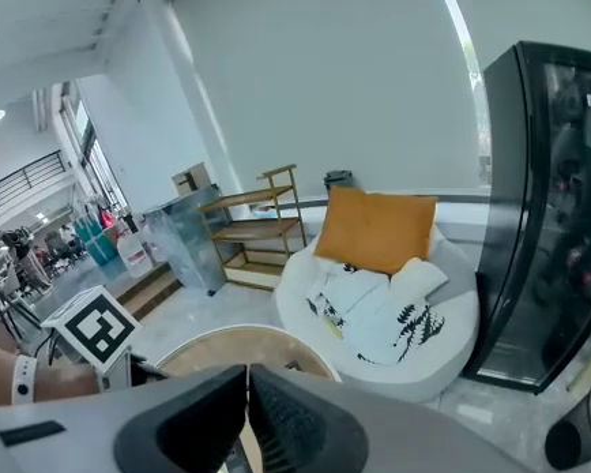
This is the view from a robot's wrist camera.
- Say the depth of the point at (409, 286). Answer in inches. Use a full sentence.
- The range from the camera to the point at (409, 286) is 32.7 inches.
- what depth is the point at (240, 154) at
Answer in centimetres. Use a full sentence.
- From where the picture was taken, the point at (240, 154) is about 163.4 centimetres away.
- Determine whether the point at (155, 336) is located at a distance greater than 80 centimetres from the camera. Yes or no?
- yes
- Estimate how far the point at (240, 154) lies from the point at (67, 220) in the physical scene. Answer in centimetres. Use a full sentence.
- Going straight from the point at (67, 220) to the point at (240, 154) covers 651.0 centimetres.
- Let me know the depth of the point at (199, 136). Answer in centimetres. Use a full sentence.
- Seen from the camera, the point at (199, 136) lies at a depth of 147.4 centimetres.
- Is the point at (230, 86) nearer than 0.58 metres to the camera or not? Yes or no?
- no
